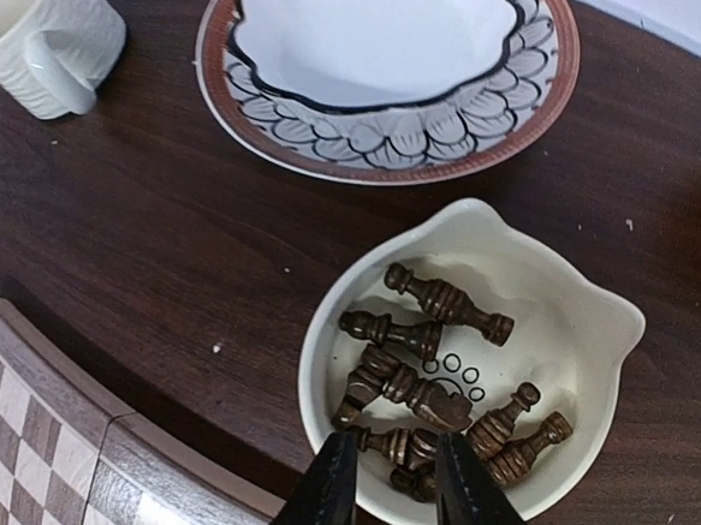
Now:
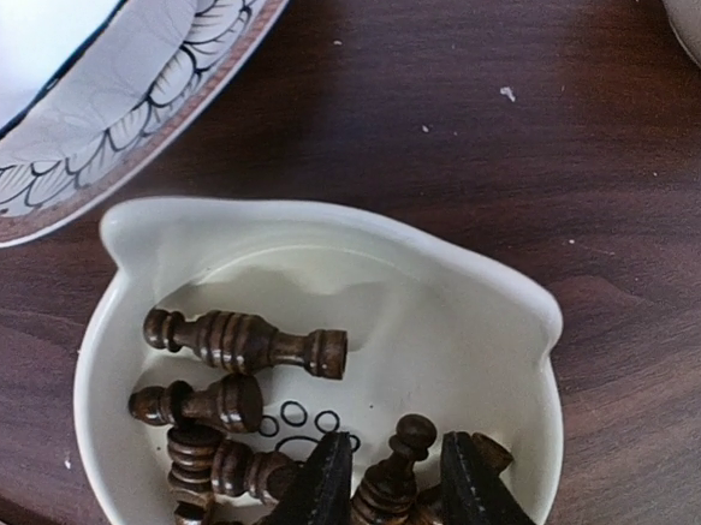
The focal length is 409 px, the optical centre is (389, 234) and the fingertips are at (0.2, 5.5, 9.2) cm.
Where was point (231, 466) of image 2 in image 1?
[408, 380]
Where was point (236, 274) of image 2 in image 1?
[452, 265]
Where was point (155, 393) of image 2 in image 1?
[371, 316]
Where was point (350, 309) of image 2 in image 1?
[514, 310]
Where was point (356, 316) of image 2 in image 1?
[516, 315]
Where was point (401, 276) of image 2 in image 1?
[547, 302]
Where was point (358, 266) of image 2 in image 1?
[527, 288]
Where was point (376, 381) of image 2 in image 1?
[511, 358]
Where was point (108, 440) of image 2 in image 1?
[322, 337]
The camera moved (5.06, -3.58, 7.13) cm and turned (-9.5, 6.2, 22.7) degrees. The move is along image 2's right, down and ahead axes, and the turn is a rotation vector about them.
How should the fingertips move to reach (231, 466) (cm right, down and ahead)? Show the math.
Same point in image 1: (408, 380)
Lens distortion: too large to triangulate
Depth by eye ≈ 9.4 cm
Right of the camera ≈ -4.4 cm
Down from the camera ≈ 6.4 cm
Offset = (right, down, depth) - fingertips = (-4.4, 6.4, 9.4) - (0.2, 5.5, 9.2) = (-4.6, 0.9, 0.2) cm
Between the fingers? maybe
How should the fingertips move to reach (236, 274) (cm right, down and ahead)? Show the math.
Same point in image 1: (452, 265)
Lens distortion: small
With the camera's turn undone = (452, 265) rotated by (9.5, -6.2, -22.7) degrees = (402, 181)
Disparity in x = 402 - 236 = 166 px
Pixels from centre = 402 - 389 = 13 px
Depth = (focal length × move right - pixels from centre × move ahead) / disparity = (409 × 5.06 - 13 × 7.13) / 166 = (2069.54 - 92.69) / 166 = 1976.85 / 166 = 11.9 cm
Right of the camera ≈ -4.7 cm
Down from the camera ≈ 1.2 cm
Offset = (right, down, depth) - fingertips = (-4.7, 1.2, 11.9) - (0.2, 5.5, 9.2) = (-4.9, -4.3, 2.7) cm
Between the fingers? no
